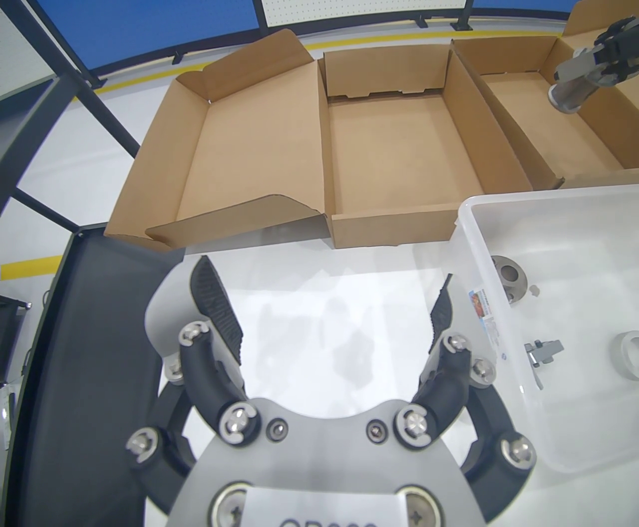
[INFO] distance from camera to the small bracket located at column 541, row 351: 213 mm
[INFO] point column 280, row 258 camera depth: 295 mm
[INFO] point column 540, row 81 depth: 380 mm
